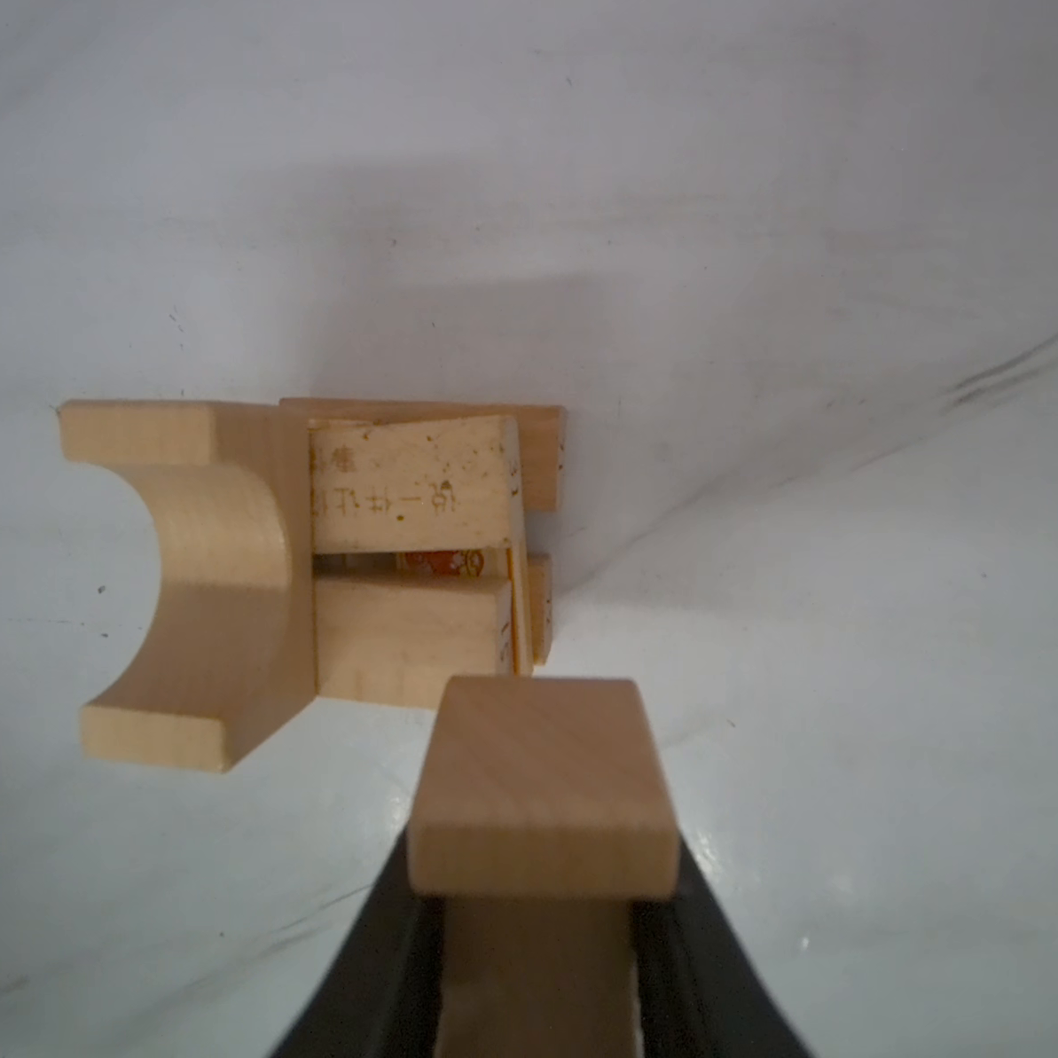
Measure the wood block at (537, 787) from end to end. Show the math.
Physical size ≈ 2.9 cm
Edge pixels: (419, 785), (667, 791)
Size in the image = √((667 − 419)² + (791 − 785)²) = 248 px
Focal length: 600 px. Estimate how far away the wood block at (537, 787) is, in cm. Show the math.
Depth = focal length × physical size ÷ size in the image = 600 × 2.9 ÷ 248 = 7.0 cm
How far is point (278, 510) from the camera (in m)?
0.115
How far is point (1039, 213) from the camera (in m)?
0.137
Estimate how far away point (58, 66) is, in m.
0.174
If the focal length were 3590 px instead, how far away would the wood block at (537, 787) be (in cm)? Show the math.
Depth = focal length × physical size ÷ size in the image = 3590 × 2.9 ÷ 248 = 42.0 cm
